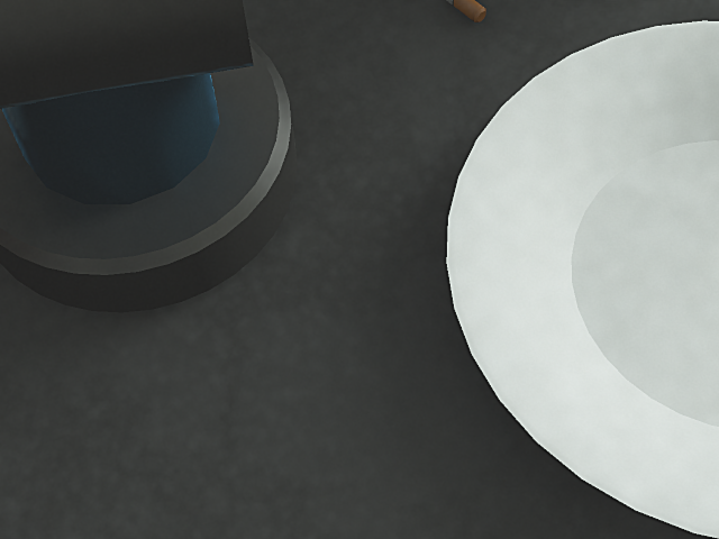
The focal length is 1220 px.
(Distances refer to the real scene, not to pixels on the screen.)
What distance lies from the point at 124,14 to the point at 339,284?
14.8 centimetres

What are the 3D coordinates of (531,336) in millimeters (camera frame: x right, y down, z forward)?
(60, 23, 424)

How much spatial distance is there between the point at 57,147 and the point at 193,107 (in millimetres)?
48

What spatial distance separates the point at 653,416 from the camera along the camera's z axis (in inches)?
16.27

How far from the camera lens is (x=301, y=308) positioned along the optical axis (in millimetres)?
448

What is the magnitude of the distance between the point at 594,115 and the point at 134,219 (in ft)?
0.59

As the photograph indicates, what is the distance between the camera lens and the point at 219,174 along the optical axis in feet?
1.44

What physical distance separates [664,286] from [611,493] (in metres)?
0.09

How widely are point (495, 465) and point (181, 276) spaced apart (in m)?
0.13

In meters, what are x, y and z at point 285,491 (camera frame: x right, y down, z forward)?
(-0.025, 0.075, 0.411)

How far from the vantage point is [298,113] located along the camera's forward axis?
495 mm

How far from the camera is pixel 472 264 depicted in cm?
43.3

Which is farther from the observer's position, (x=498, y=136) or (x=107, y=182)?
(x=498, y=136)

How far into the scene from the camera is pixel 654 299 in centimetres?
43.9

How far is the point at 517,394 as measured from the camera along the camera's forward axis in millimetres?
405

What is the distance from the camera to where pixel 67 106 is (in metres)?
0.39

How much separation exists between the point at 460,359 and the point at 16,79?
18.1 centimetres

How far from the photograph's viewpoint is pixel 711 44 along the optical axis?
481mm

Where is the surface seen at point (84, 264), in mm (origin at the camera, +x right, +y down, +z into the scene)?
(-96, -2, 422)
